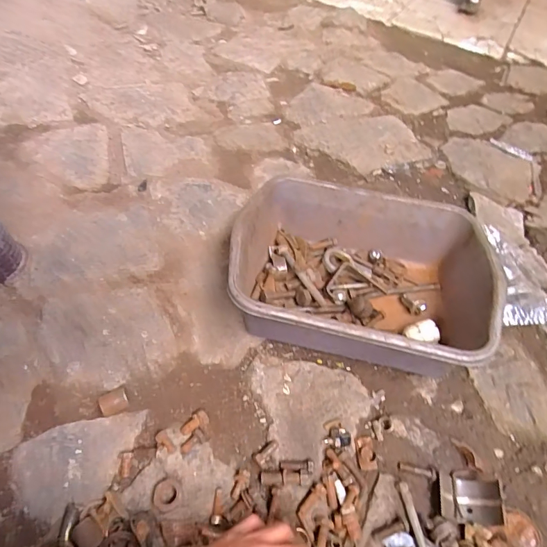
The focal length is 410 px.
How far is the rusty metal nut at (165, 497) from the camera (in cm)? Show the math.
Edge pixels: (166, 478), (166, 511)
True span ≈ 3.6 cm
Span in the image = 511 - 478 = 33 px
Depth = focal length · true span / span in the image = 410 · 3.6 / 33 = 44.7 cm
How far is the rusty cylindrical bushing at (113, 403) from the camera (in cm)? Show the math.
Edge pixels: (99, 408), (127, 397)
True span ≈ 3.6 cm
Span in the image = √((127 - 99)² + (408 - 397)²) = 30 px
Depth = focal length · true span / span in the image = 410 · 3.6 / 30 = 49.2 cm
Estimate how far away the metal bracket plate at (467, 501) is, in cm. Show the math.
Edge pixels: (439, 498), (502, 498)
True span ≈ 7.2 cm
Span in the image = 502 - 439 = 63 px
Depth = focal length · true span / span in the image = 410 · 7.2 / 63 = 46.9 cm
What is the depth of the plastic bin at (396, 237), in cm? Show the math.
Edge pixels: (229, 253), (505, 302)
True span ≈ 40.1 cm
Span in the image = √((505 - 229)² + (302 - 253)²) = 280 px
Depth = focal length · true span / span in the image = 410 · 40.1 / 280 = 58.7 cm
